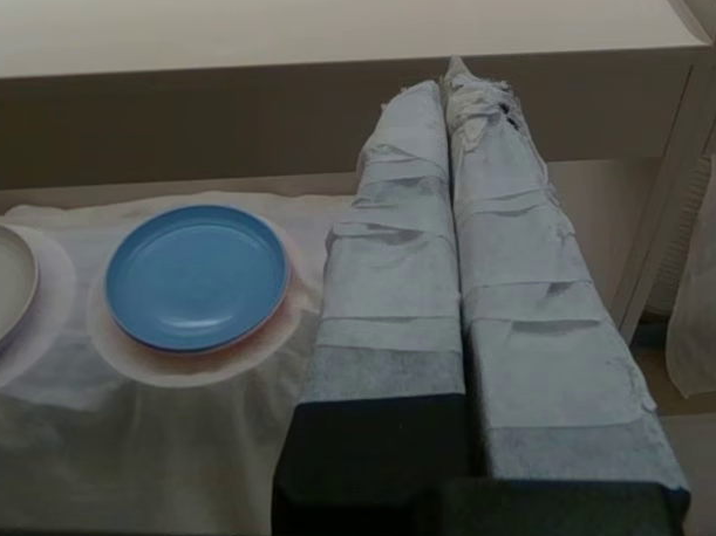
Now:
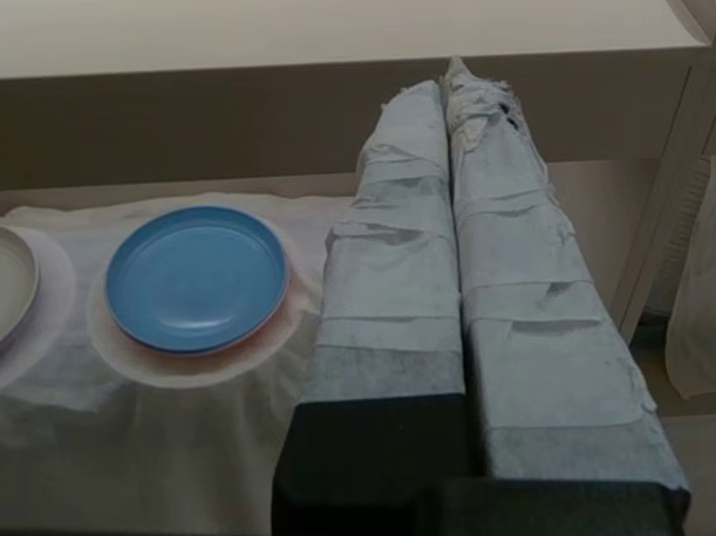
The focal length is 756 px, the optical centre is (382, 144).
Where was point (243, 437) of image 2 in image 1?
[243, 436]
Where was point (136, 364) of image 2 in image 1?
[136, 363]
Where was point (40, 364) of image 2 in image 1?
[39, 363]
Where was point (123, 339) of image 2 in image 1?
[123, 339]
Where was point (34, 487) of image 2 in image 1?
[34, 486]
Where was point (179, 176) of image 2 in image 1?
[179, 175]
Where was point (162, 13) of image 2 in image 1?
[162, 12]
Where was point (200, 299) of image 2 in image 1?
[201, 298]
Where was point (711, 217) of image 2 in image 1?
[712, 216]
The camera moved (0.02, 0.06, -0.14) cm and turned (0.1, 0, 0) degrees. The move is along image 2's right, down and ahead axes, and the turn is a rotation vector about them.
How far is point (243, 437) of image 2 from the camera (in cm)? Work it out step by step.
Match in image 1: (243, 436)
Lens distortion: small
With the camera's turn undone = (243, 436) rotated by (-0.1, 0, 0) degrees = (243, 438)
Parallax in y = 438 − 437 = 1 px, too small to triangulate
Depth by eye ≈ 77.6 cm
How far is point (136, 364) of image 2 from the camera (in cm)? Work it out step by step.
Match in image 1: (136, 363)
Lens distortion: small
With the camera's turn undone = (136, 363) rotated by (-0.1, 0, 0) degrees = (136, 364)
Parallax in x = 136 − 136 = 0 px, too small to triangulate
Depth by eye ≈ 77.1 cm
